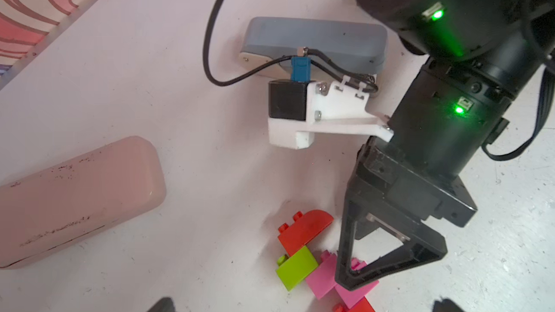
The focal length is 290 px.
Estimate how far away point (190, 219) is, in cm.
28.3
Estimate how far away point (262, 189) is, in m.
0.288
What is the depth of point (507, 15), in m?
0.130
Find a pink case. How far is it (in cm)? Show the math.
Pixel: (74, 200)
Edges: (52, 167), (81, 240)
Size in pixels = √((81 − 52)² + (240 − 167)²) = 79 px
Real size ≈ 7.0 cm
Distance = focal length × real size / size in pixels = 290 × 7.0 / 79 = 25.7 cm
